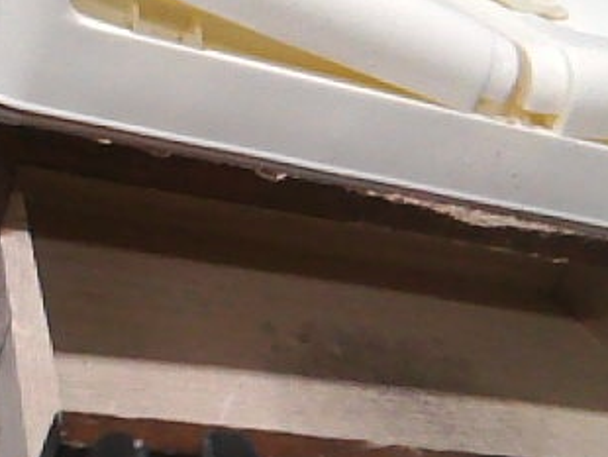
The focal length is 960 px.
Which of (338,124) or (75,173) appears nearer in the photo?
(75,173)

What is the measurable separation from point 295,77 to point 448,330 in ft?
0.63

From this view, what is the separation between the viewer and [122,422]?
7.13 inches

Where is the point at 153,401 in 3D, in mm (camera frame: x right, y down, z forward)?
(-49, 57, 315)

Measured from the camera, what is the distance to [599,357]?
0.47 meters

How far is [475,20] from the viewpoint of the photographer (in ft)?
1.02

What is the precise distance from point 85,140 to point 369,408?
16.0 cm

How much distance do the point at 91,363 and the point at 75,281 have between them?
5.2 cm

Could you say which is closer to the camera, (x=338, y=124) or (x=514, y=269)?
(x=338, y=124)

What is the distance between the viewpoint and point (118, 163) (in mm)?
265

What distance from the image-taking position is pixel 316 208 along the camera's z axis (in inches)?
11.72

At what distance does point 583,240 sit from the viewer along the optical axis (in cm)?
33.8

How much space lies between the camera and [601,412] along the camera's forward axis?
422 mm

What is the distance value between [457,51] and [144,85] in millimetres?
99

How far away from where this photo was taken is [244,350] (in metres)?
0.36

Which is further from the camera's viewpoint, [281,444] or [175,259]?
[175,259]

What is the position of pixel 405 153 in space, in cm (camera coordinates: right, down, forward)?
(3.1, -2.3, 30.8)

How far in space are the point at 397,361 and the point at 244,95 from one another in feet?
0.53

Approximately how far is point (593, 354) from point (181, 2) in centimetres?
29.3

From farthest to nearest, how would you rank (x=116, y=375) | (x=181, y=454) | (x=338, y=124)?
(x=116, y=375) > (x=338, y=124) > (x=181, y=454)

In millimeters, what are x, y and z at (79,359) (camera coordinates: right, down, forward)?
(-75, 44, 319)

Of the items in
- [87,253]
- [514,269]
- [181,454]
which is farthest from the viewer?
[514,269]

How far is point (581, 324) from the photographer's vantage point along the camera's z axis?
497mm
